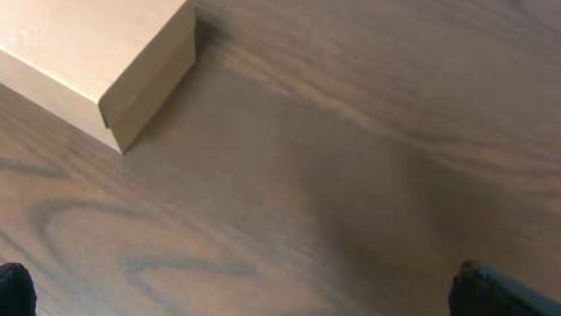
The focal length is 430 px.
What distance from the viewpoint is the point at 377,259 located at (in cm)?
39.8

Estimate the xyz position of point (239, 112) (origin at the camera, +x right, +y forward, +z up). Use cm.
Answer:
(-4.3, 44.3, 4.7)

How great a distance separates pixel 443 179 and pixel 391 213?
6.7cm

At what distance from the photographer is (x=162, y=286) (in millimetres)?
363

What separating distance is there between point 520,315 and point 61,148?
0.41m

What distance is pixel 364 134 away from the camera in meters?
0.45

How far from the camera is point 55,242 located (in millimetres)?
363

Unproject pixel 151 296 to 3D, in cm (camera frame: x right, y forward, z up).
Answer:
(-10.9, 35.8, -11.7)

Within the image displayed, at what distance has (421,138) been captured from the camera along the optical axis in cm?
45.7

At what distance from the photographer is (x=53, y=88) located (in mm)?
337

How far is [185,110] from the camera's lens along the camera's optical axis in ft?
1.43

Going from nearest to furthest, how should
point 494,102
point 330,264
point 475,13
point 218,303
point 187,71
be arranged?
point 218,303 < point 330,264 < point 187,71 < point 494,102 < point 475,13

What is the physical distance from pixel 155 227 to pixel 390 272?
21.2 cm

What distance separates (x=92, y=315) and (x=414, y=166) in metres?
0.33

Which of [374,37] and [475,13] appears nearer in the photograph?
[374,37]

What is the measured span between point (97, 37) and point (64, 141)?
12.3cm

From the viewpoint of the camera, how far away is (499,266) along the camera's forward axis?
0.41 m

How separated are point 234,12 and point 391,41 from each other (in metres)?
0.19

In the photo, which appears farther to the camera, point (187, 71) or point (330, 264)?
point (187, 71)

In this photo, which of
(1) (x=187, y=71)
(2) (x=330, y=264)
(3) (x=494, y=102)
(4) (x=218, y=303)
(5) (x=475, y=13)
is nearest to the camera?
(4) (x=218, y=303)

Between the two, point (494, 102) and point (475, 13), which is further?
point (475, 13)

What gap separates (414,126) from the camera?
18.18 inches

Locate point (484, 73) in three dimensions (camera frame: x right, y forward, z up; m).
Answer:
(0.228, 0.504, 0.095)
